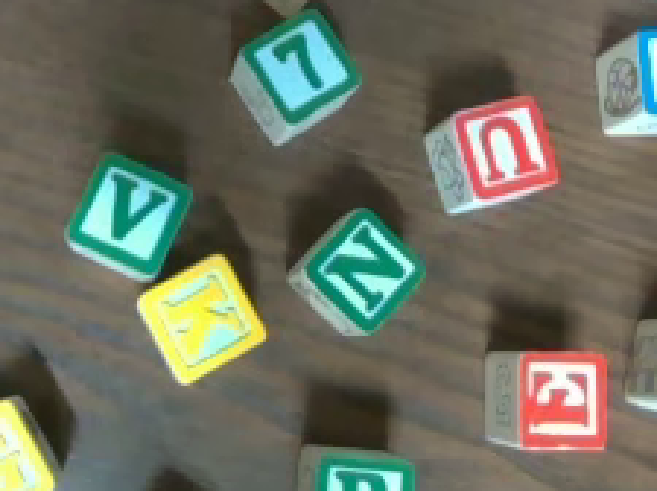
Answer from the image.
In a selfie-style mirrored version of this photo, is the red-lettered cube at pixel (489, 144) on the right side?
Answer:
no
If a robot asked for the rightmost of the red-lettered cube at pixel (489, 144) and the yellow block at pixel (197, 311) picked the red-lettered cube at pixel (489, 144), did it make a mistake?
Answer:
no
Which of the red-lettered cube at pixel (489, 144) or the yellow block at pixel (197, 311) survives longer if the picture is cropped upward from its bottom?
Answer:
the red-lettered cube
Would the green block at pixel (132, 211) be on the left or right hand side of a person looking over the camera's shoulder?
Answer:
left
